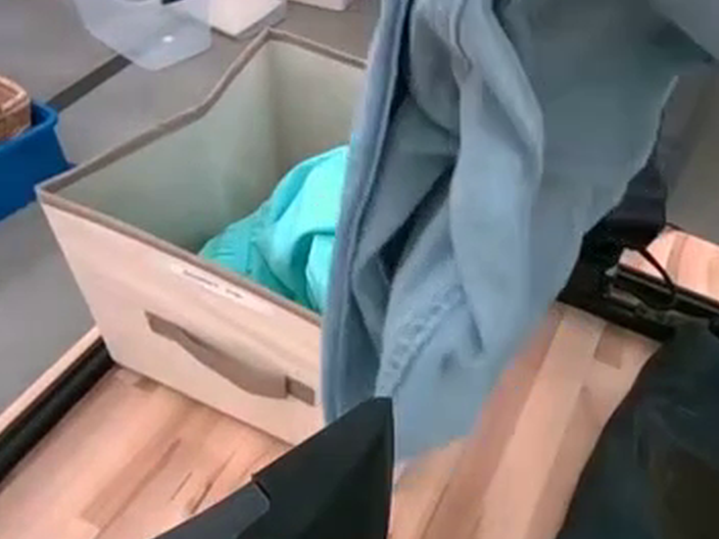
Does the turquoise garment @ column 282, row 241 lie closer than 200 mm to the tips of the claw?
No
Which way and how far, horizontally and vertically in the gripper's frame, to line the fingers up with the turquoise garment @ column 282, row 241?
Left: 134 mm / down: 53 mm
